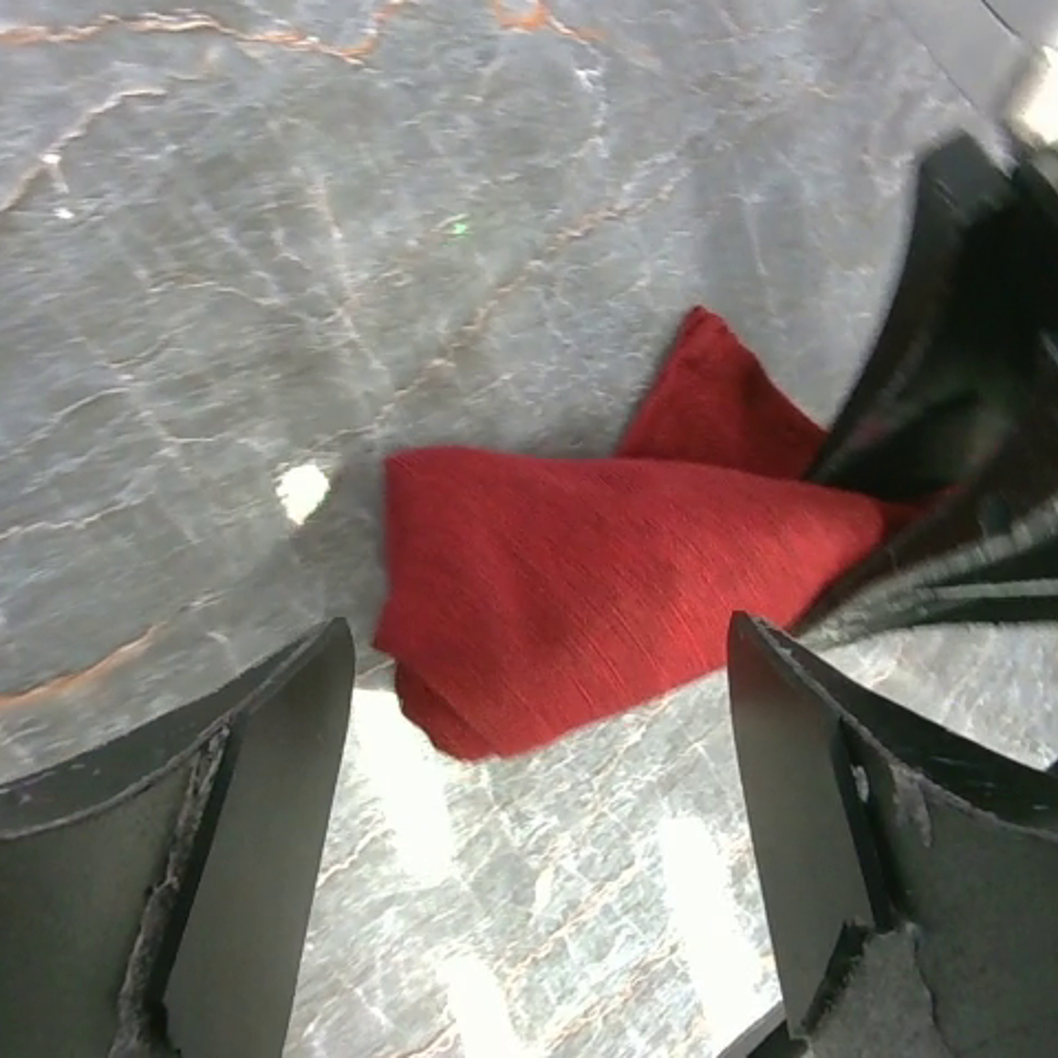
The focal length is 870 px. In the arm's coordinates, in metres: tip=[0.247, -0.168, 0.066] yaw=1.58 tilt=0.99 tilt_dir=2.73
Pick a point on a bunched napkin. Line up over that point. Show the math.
Bunched napkin: at (602, 563)
Going straight down, the gripper lands at: (471, 625)
Error right in the image ~ 0.024 m
Error up in the image ~ 0.012 m
Image right, in the arm's axes = (cos(yaw), sin(yaw)) = (cos(1.58), sin(1.58)) = (-0.009, 1.000)
Image up, in the arm's axes = (-sin(yaw), cos(yaw)) = (-1.000, -0.009)
Move = error right * image right + error up * image up = 0.024 * (-0.009, 1.000) + 0.012 * (-1.000, -0.009) = (-0.012, 0.024) m
New position = tip + move = (0.247, -0.168) + (-0.012, 0.024) = (0.235, -0.144) m
Length of the move = sqrt((-0.012)**2 + 0.024**2) = 0.027 m
Lined up to begin with (within 0.02 m)? 0.027 >= 0.02, so no
